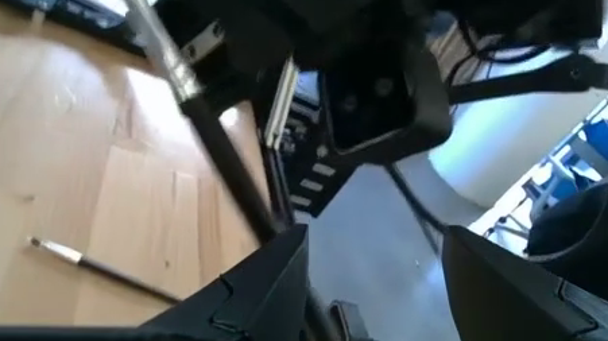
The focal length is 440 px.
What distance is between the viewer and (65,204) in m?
0.384

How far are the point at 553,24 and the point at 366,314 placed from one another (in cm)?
172.3

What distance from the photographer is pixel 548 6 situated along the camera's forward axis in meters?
0.192

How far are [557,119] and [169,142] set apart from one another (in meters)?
3.251

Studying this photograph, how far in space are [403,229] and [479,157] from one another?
3.915 feet

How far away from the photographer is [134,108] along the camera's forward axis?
53.5 cm

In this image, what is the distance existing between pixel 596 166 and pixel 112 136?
3.705 meters

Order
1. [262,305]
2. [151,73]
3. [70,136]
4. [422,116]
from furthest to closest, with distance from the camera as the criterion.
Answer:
1. [151,73]
2. [70,136]
3. [422,116]
4. [262,305]

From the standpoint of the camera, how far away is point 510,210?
3.394 m

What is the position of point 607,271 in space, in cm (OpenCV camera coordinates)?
(42.3, 14.1, 57.6)

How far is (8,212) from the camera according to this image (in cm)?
35.2

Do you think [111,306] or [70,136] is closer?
[111,306]

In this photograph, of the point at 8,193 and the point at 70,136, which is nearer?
the point at 8,193

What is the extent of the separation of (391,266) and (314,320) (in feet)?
5.991

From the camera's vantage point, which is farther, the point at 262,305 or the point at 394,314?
the point at 394,314

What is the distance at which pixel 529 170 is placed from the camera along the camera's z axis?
10.870 feet

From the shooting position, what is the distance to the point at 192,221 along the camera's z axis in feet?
1.473

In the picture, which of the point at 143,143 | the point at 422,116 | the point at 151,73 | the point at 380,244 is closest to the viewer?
the point at 422,116

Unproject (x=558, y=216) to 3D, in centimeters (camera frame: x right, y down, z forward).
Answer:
(42.3, 7.6, 69.3)

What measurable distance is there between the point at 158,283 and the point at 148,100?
0.899ft

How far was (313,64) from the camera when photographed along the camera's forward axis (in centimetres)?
19.1

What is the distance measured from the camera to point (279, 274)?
77 mm

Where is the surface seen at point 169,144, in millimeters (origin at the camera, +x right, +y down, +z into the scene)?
(-156, -30, 520)
